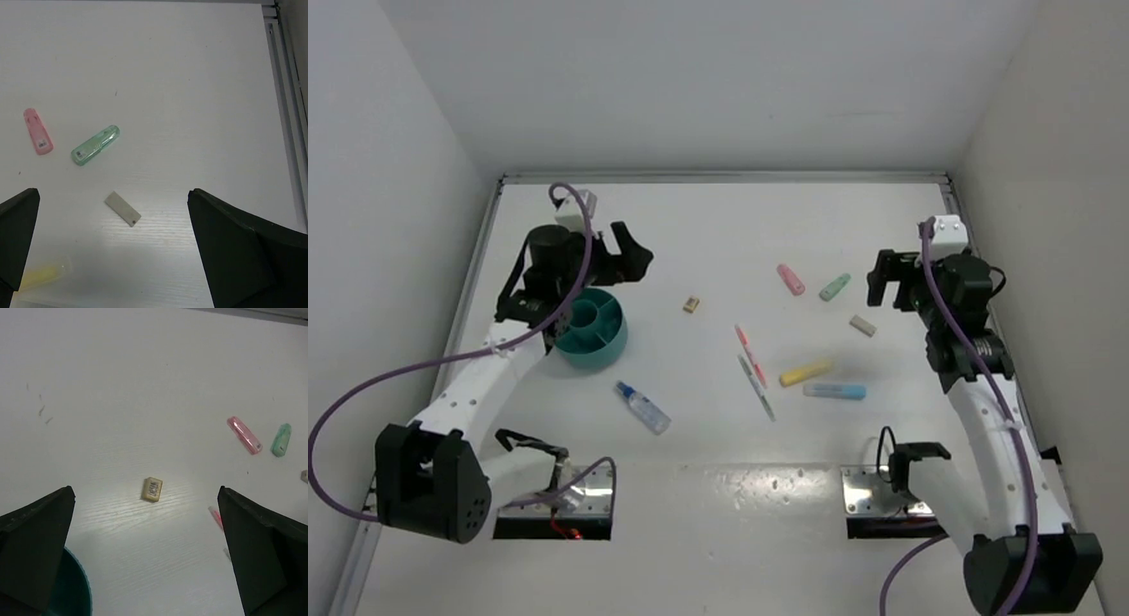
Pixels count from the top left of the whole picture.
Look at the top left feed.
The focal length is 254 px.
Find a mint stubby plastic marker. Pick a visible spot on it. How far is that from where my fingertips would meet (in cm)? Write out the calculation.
Where the fingertips would meet: at (112, 193), depth ≈ 14.9 cm
Mint stubby plastic marker: at (95, 145), depth ≈ 38.8 cm
Forward = object depth - fingertip depth = 38.8 - 14.9 = 23.9 cm
Right of the fingertips ≈ -3.0 cm
Down from the fingertips ≈ -4.0 cm
Straight-line distance = sqrt(forward^2 + right^2 + down^2) = sqrt(23.9^2 + (-3.0)^2 + (-4.0)^2) = 24.4 cm
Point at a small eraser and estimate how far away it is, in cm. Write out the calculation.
Pixel: (122, 209)
Edges: (108, 196), (136, 221)
Size in pixels = sqrt((136 - 108)^2 + (221 - 196)^2) = 38 px
Physical size ≈ 5.3 cm
Distance = focal length * physical size / size in pixels = 254 * 5.3 / 38 = 35.4 cm
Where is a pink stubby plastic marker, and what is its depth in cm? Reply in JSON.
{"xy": [38, 130], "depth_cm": 40.0}
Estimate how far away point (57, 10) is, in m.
0.493
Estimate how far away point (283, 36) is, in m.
0.465
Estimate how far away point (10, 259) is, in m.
0.109
